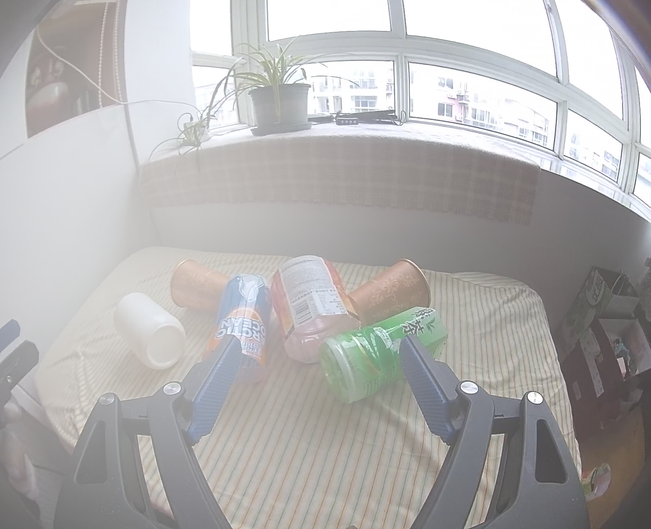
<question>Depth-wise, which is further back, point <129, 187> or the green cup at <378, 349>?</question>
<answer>Point <129, 187>.</answer>
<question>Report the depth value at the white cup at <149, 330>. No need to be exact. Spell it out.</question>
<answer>Nine inches.</answer>
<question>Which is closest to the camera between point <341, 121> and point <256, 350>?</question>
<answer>Point <256, 350>.</answer>
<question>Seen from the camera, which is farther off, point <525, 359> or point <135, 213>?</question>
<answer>Point <135, 213>.</answer>
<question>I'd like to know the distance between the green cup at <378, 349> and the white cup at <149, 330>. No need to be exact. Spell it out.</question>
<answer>Nine inches.</answer>
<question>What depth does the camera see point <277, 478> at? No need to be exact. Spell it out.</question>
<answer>Six inches.</answer>
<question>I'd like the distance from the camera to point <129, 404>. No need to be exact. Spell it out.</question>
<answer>Two inches.</answer>
